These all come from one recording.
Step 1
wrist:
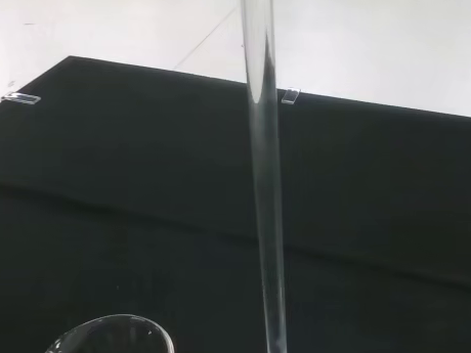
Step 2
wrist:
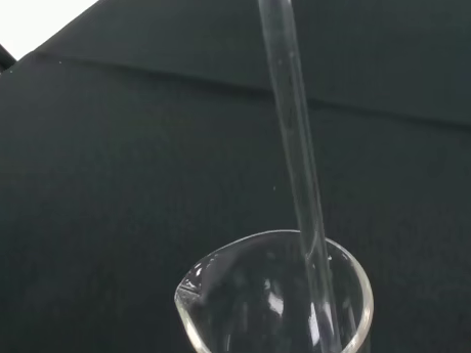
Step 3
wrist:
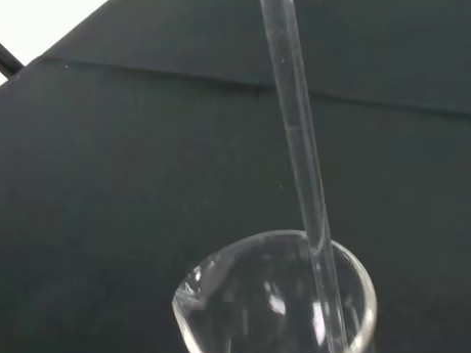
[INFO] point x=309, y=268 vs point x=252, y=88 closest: Point x=309, y=268.
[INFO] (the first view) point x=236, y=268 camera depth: 0.553 m.
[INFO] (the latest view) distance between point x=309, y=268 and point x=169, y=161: 0.217 m.
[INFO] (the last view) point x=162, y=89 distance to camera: 0.505 m.
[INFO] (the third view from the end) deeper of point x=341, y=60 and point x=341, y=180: Point x=341, y=60.
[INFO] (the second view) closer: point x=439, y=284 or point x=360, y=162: Point x=439, y=284.
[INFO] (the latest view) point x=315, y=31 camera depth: 0.527 m.
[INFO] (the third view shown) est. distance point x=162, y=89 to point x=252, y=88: 0.075 m.
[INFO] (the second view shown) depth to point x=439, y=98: 0.447 m.
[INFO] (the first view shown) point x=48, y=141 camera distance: 0.731 m.
